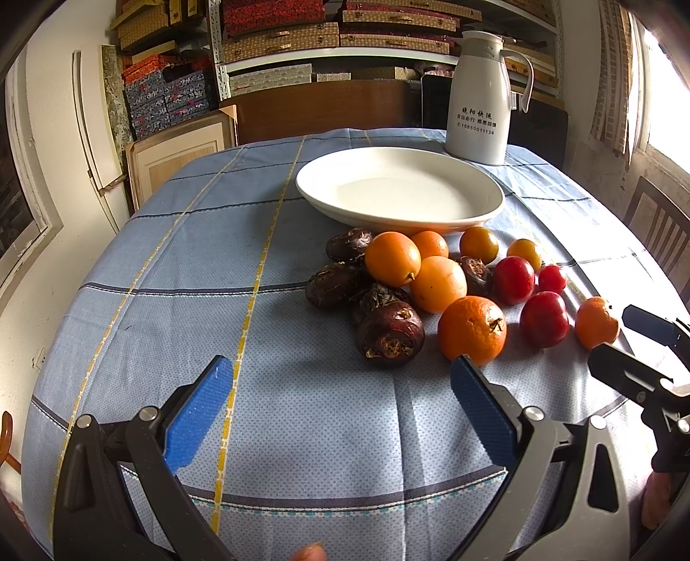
Which is at a greater distance from the camera, pixel (327, 180) or the larger orange located at (472, 330)?
Answer: It would be pixel (327, 180).
How far off is the table located at (173, 268) from whoever took this picture, in millimetres?
Answer: It's 249 millimeters away.
Depth of the dark wrinkled fruit located at (390, 335) from the viewer, in millimetres?
Answer: Approximately 144 millimeters.
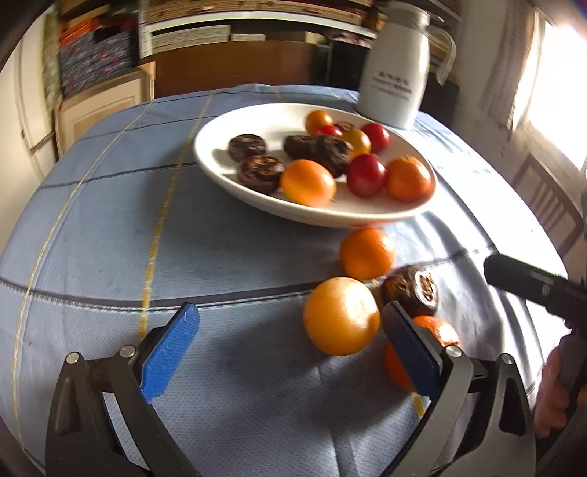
Which is at a greater distance from the camera, the large orange located at (340, 316) or the dark brown fruit located at (413, 290)?
Answer: It would be the dark brown fruit.
How far off is the blue checked tablecloth located at (110, 228) from whoever took this picture, in millimetres?
Answer: It's 158 millimeters away.
Depth of pixel (152, 249) from the viewer, in millimetres?
Answer: Approximately 151 millimeters.
